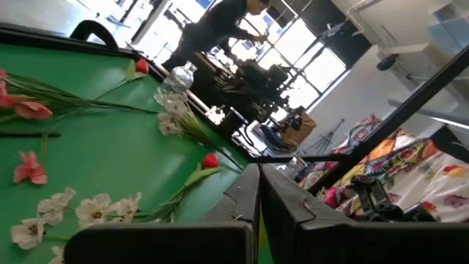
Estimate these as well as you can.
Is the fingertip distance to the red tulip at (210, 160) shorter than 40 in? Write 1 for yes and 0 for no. 1
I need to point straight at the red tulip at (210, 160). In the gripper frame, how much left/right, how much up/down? left: 2.6 in, down: 6.6 in
